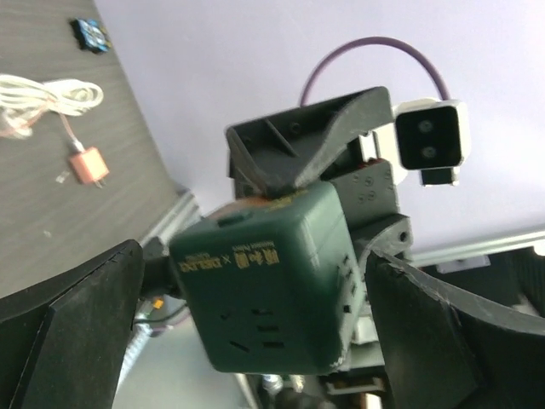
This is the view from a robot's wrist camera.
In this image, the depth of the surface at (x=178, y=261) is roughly 127 mm.
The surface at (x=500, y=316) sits 76 mm from the camera.
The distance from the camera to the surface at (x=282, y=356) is 124 mm.
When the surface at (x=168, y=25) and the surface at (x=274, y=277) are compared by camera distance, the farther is the surface at (x=168, y=25).
